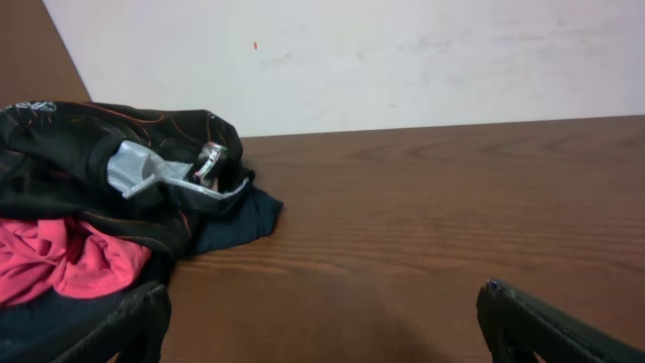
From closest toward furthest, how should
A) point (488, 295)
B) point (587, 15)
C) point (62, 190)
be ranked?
point (488, 295), point (62, 190), point (587, 15)

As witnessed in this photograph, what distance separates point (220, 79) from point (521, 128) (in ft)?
1.763

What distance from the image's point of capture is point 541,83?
541mm

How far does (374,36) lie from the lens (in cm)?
53.3

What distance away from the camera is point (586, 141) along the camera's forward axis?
49.3 cm

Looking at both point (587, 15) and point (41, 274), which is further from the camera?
point (587, 15)

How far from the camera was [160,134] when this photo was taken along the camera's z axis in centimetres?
35.6

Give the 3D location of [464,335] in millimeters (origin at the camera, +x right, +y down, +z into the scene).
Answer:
(109, 120, 255)

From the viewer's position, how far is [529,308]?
7.4 centimetres

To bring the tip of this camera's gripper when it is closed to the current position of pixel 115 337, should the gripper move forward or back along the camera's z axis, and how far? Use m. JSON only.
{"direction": "back", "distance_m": 0.024}

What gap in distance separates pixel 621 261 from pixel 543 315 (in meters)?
0.325

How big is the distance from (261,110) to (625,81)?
0.615 metres

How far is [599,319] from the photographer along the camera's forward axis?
25.5 centimetres

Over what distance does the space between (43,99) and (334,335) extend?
0.621 m

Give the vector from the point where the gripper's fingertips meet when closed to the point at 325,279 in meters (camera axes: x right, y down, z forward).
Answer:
(0.001, 0.062, 0.224)

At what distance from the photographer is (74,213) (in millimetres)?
278

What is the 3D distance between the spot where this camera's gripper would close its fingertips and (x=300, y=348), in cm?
19.5

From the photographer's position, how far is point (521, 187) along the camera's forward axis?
0.413 metres

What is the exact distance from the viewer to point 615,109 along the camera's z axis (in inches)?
21.73

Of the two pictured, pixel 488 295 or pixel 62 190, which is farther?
pixel 62 190

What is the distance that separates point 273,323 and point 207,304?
7.2 centimetres

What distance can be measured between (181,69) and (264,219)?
0.376 meters

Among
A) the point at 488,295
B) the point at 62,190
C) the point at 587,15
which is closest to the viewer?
the point at 488,295

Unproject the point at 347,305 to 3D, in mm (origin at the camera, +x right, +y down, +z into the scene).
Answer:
(19, 110, 291)

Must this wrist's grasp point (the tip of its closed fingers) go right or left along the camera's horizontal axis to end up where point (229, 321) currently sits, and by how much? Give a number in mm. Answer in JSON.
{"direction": "left", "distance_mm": 84}

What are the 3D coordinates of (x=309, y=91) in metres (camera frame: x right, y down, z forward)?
(-0.028, -0.163, 0.590)

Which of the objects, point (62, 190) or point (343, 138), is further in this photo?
point (343, 138)
